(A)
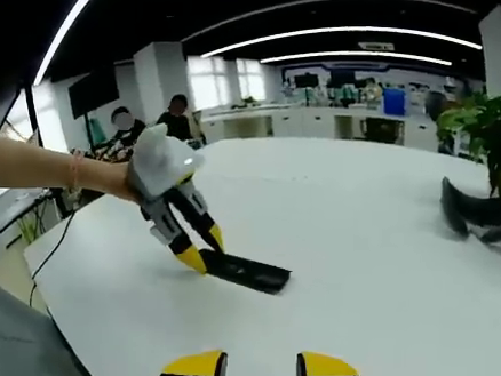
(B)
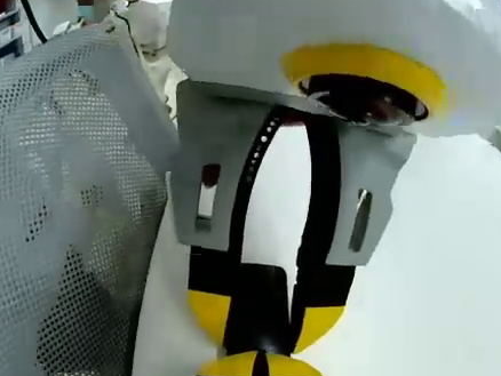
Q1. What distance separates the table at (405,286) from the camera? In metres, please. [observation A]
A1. 0.24

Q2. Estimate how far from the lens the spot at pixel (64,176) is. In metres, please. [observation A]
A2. 0.25

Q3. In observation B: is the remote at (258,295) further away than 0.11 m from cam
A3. yep

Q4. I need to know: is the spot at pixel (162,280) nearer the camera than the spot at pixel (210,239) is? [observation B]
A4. nope

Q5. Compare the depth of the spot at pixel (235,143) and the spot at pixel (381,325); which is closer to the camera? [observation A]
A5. spot at pixel (381,325)

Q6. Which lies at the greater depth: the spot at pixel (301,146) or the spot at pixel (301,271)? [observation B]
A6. spot at pixel (301,146)

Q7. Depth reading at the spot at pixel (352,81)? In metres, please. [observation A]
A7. 3.57

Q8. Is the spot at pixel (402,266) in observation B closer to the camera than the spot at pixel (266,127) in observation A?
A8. yep

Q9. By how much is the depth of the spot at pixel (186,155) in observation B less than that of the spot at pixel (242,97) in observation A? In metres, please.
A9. 4.47

